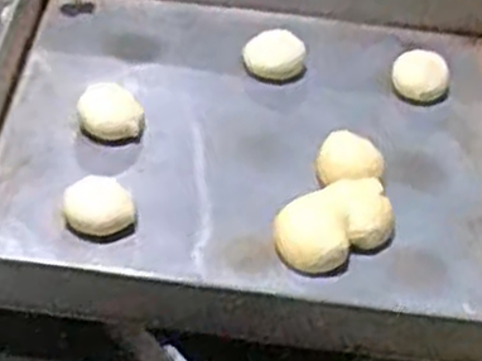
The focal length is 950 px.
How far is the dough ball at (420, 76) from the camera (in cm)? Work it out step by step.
Edges: (391, 76), (449, 76)
True size ≈ 5.5 cm
Apparent size = 449 - 391 = 58 px
Distance = focal length * true size / apparent size = 950 * 5.5 / 58 = 90.1 cm
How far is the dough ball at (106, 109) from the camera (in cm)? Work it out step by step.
Edges: (76, 113), (144, 113)
True size ≈ 5.9 cm
Apparent size = 144 - 76 = 68 px
Distance = focal length * true size / apparent size = 950 * 5.9 / 68 = 82.4 cm
